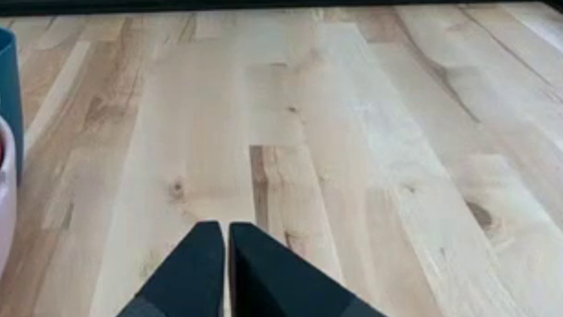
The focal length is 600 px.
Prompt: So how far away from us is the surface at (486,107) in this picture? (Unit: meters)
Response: 0.52 meters.

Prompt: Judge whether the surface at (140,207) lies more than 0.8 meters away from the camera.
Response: No.

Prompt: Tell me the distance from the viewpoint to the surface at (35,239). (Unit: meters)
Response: 0.34 meters.

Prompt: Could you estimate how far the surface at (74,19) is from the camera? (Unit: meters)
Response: 0.70 meters.

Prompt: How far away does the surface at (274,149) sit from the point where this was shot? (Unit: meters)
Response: 0.45 meters.

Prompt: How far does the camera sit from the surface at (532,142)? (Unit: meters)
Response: 0.47 meters.

